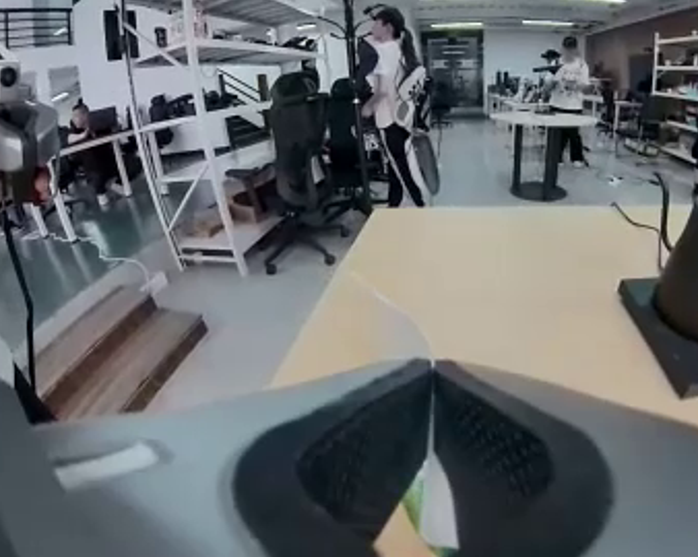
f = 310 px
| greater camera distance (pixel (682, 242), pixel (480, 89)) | Pixel (480, 89) |
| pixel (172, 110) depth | 1.72 metres |
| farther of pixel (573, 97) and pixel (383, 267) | Pixel (573, 97) |
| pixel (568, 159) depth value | 3.09 metres |
